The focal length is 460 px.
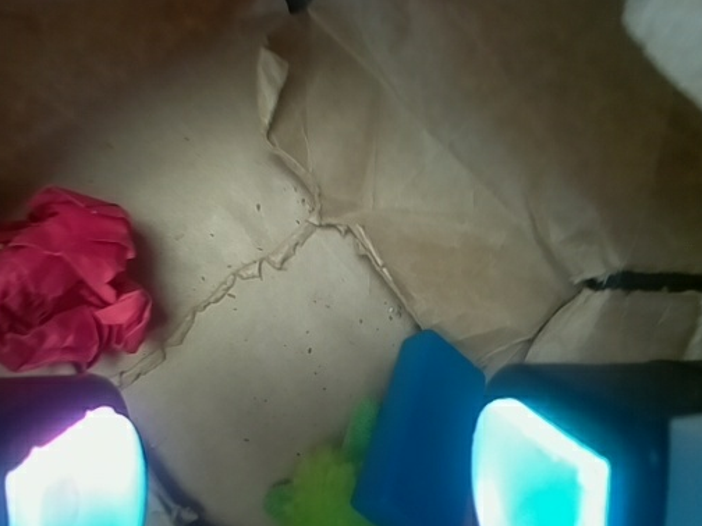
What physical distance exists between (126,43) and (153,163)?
0.046 metres

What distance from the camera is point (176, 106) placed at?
178mm

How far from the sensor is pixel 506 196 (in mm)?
190

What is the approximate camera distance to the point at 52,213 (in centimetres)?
12.6

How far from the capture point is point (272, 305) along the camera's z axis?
0.176 meters

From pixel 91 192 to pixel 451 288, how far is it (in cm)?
14.6

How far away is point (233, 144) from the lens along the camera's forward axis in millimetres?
182

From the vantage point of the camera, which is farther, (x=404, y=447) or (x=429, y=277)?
(x=429, y=277)

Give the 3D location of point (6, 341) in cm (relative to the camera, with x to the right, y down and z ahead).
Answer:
(-9.9, 2.3, 12.0)

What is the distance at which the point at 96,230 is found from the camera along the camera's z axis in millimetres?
130

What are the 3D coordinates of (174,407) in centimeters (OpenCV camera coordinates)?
(-6.3, 5.3, 16.2)

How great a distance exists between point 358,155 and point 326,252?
4.2 centimetres

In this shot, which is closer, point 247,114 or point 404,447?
point 404,447

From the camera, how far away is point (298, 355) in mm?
174

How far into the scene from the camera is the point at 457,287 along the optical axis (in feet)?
0.600

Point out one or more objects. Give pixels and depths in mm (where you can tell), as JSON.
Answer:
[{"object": "blue block", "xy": [421, 462], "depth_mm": 143}, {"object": "bag wall", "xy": [484, 114]}]

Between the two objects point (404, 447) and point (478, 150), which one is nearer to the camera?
point (404, 447)
